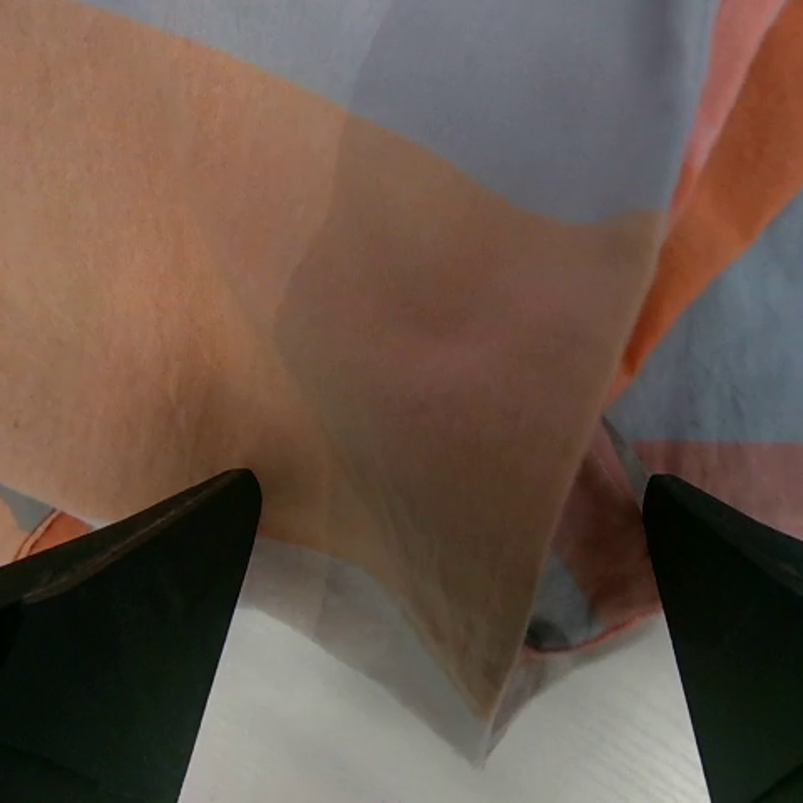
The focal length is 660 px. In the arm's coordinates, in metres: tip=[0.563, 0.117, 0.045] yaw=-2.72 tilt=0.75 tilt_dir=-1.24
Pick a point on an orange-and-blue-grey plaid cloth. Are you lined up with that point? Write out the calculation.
Orange-and-blue-grey plaid cloth: at (449, 301)
Going straight down, the gripper lands at: (449, 483)
Gap right in the picture ≈ 0.001 m
Gap up in the picture ≈ 0.041 m
Picture right, in the arm's axes = (cos(yaw), sin(yaw)) = (cos(-2.72), sin(-2.72)) = (-0.912, -0.409)
Picture up, in the arm's axes = (-sin(yaw), cos(yaw)) = (0.409, -0.912)
Move = gap right * picture right + gap up * picture up = 0.001 * (-0.912, -0.409) + 0.041 * (0.409, -0.912) = (0.016, -0.038) m
Target = tip + move = (0.563, 0.117) + (0.016, -0.038) = (0.579, 0.079) m
Length of the move = sqrt(0.016^2 + (-0.038)^2) = 0.041 m
Lined up (within 0.02 m)? 0.041 >= 0.02, so no
